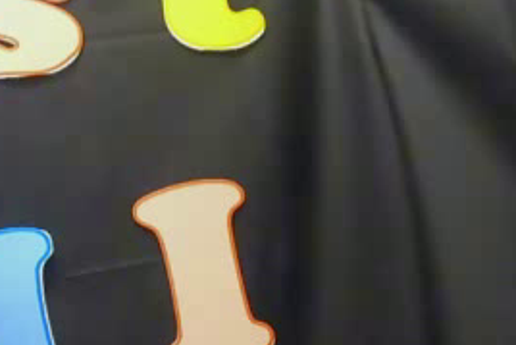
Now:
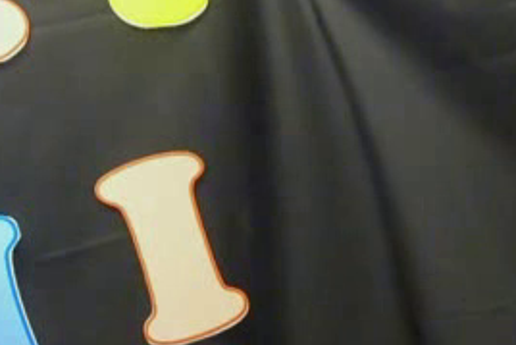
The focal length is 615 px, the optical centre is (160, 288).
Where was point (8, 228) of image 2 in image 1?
[41, 242]
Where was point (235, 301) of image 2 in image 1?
[261, 335]
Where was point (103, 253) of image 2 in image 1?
[133, 275]
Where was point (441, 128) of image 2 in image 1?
[488, 176]
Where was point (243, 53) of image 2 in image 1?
[296, 82]
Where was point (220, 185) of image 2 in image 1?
[258, 217]
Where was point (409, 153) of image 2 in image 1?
[452, 199]
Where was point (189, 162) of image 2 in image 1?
[230, 191]
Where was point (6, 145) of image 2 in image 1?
[48, 158]
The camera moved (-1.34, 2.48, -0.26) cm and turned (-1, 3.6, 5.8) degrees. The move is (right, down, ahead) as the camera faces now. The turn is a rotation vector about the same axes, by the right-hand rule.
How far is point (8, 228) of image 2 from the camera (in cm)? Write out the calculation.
In image 1: (41, 242)
Lens distortion: too large to triangulate
Depth by eye ≈ 84.0 cm
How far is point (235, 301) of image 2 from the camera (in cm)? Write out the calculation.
In image 1: (261, 335)
Lens distortion: too large to triangulate
Depth by eye ≈ 91.1 cm
